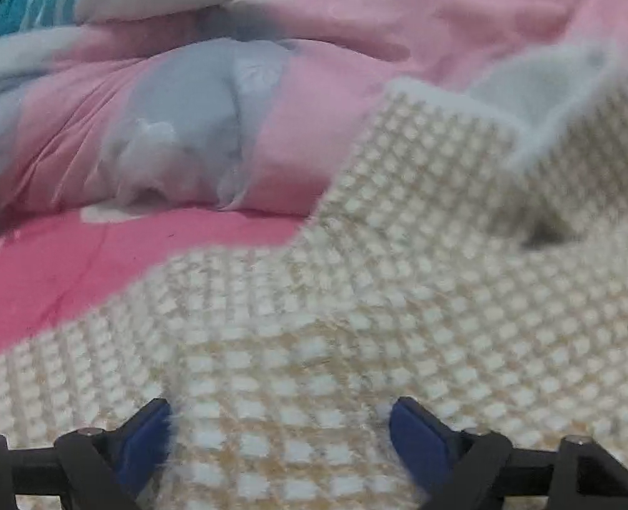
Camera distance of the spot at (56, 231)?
Approximately 31.8cm.
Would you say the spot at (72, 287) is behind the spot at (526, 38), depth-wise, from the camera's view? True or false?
False.
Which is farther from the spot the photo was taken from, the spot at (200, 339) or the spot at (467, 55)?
The spot at (467, 55).
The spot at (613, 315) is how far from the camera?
Approximately 16.0cm.
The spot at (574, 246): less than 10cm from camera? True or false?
False.
